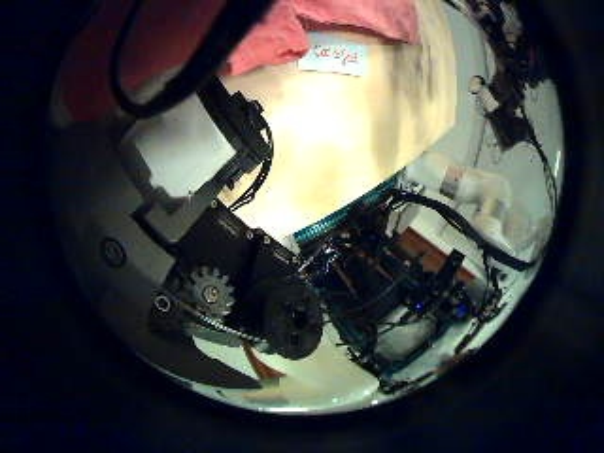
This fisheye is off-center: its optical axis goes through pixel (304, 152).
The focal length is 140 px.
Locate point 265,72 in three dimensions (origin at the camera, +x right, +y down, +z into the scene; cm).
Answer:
(-3.4, -6.9, 11.1)

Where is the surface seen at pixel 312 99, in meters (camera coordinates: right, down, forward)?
(0.008, -0.054, 0.137)

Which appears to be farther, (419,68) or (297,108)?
(419,68)

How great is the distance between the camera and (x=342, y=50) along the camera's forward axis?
0.431 feet

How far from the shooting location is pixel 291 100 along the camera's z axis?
0.13 m

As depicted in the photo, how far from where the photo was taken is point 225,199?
5.21 inches

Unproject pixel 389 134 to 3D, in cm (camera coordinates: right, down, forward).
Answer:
(13.8, -2.9, 20.9)

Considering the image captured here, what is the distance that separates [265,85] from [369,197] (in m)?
0.33

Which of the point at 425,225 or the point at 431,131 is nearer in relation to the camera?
the point at 431,131

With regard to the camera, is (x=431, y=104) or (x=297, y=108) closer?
(x=297, y=108)

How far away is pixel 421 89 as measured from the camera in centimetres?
21.9

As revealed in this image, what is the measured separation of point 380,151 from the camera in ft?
0.69

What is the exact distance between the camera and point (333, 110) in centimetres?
15.1

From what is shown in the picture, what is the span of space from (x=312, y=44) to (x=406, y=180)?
0.41 m

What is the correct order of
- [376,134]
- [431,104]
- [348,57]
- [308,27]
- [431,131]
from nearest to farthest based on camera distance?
[308,27], [348,57], [376,134], [431,104], [431,131]

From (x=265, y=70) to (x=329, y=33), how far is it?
81mm

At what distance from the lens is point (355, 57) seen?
0.14 meters

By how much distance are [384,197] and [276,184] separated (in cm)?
34.4

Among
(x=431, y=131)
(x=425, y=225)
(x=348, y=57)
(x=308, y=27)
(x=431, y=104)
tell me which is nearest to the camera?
(x=308, y=27)

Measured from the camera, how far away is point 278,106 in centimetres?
12.6

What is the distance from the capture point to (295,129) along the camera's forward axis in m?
0.14

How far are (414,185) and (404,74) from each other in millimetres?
326

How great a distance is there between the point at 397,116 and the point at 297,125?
0.17 metres
